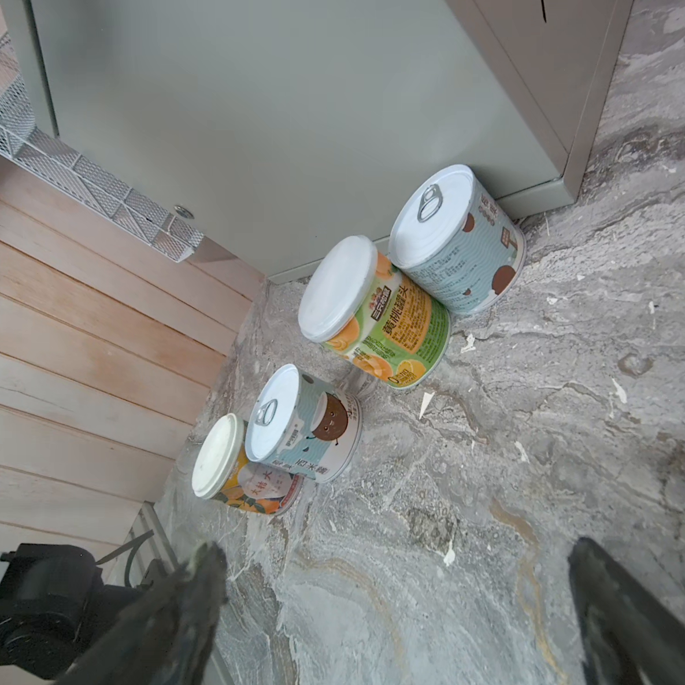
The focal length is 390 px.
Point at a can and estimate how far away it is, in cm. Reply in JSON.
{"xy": [456, 241], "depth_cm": 23.3}
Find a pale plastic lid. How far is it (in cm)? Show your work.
Pixel: (340, 280)
Edges: (305, 336), (369, 239)
Apparent size = √((369 − 305)² + (336 − 239)²) = 116 px
Actual size ≈ 7.3 cm
Distance from the camera = focal length × actual size ÷ apparent size = 390 × 7.3 ÷ 116 = 24.5 cm
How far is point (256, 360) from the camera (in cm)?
58.0
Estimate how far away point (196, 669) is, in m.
0.081
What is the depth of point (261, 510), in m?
0.337
